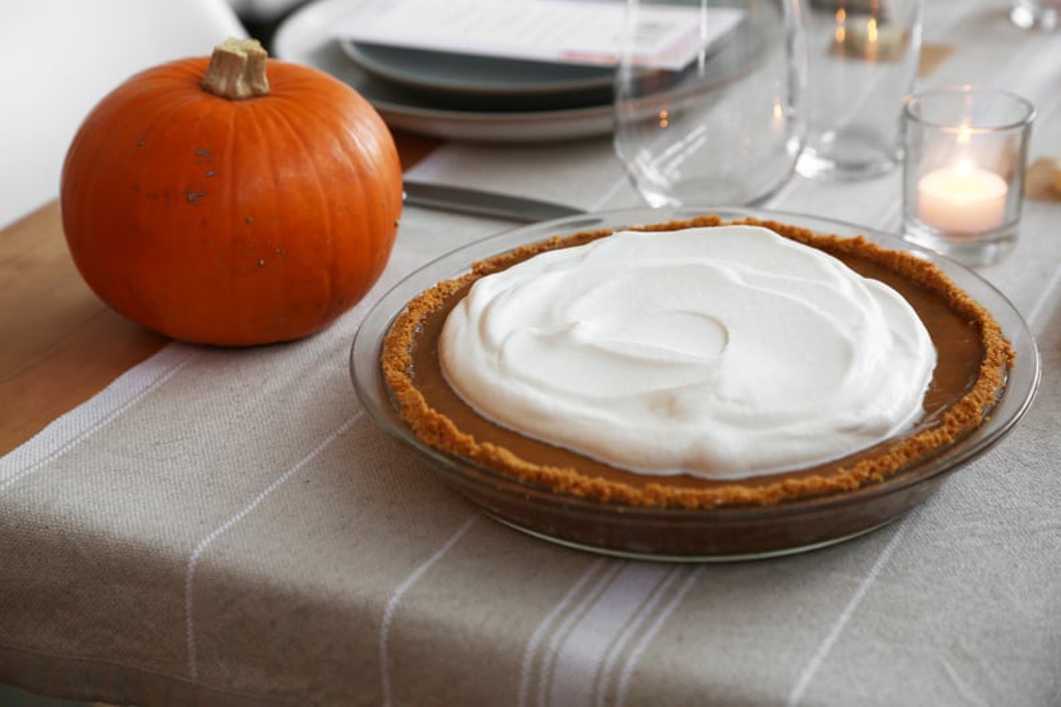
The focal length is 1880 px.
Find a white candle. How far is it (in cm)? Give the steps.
Position in the image: (962, 198)
Edge pixels: (918, 197), (1005, 200)
Span in pixels = √((1005 − 918)² + (200 − 197)²) = 87 px
True span ≈ 4.0 cm
Distance from the camera = focal length × true span / span in pixels = 1880 × 4.0 / 87 = 86.4 cm
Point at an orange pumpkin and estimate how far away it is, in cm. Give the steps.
Position in the image: (232, 198)
Edge pixels: (60, 201), (401, 193)
Span in pixels = √((401 − 60)² + (201 − 193)²) = 341 px
True span ≈ 14.2 cm
Distance from the camera = focal length × true span / span in pixels = 1880 × 14.2 / 341 = 78.3 cm
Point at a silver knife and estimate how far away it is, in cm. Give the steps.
Position in the image: (484, 202)
Edge pixels: (405, 192), (583, 213)
Span in pixels = √((583 − 405)² + (213 − 192)²) = 179 px
True span ≈ 8.8 cm
Distance from the camera = focal length × true span / span in pixels = 1880 × 8.8 / 179 = 92.4 cm
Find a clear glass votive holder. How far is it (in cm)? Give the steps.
Position in the image: (965, 172)
Edge pixels: (961, 261), (970, 86)
Span in pixels = √((970 − 961)² + (261 − 86)²) = 175 px
True span ≈ 8.0 cm
Distance from the camera = focal length × true span / span in pixels = 1880 × 8.0 / 175 = 85.9 cm
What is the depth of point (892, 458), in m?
0.64
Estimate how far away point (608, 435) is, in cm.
64.6
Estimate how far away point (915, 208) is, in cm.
87.2
